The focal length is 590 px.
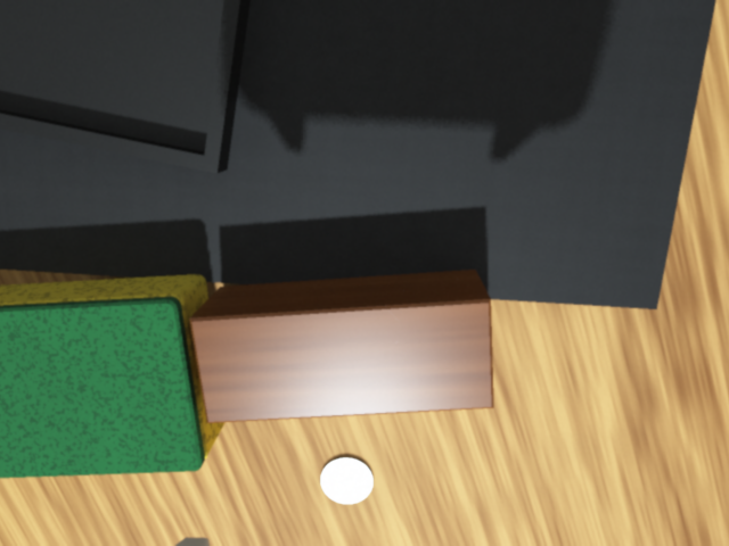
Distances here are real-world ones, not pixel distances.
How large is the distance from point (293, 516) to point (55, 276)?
14.8 cm

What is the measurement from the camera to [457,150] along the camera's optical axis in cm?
22.3

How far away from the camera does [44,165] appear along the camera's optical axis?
0.232 m

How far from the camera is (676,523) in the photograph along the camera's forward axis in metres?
0.263

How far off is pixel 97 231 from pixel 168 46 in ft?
0.256

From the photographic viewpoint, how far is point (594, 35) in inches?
8.29

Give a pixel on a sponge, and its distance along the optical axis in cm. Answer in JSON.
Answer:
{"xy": [59, 378], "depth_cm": 21.5}

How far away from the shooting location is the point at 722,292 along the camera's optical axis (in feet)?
0.771

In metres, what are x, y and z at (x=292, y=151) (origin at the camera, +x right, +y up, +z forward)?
(-0.028, 0.046, 0.226)

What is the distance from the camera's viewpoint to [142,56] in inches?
8.52

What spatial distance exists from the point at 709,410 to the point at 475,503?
10.7 cm

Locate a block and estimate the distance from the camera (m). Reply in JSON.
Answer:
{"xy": [345, 347], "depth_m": 0.203}

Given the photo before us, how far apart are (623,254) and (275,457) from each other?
6.69 inches

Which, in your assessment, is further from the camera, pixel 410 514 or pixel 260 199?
pixel 410 514

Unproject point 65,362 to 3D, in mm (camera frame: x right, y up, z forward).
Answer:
(-107, -32, 213)

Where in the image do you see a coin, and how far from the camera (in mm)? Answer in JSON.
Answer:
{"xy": [346, 479], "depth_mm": 262}

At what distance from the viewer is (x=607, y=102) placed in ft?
0.710

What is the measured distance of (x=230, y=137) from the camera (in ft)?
0.734

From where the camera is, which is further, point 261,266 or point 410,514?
point 410,514
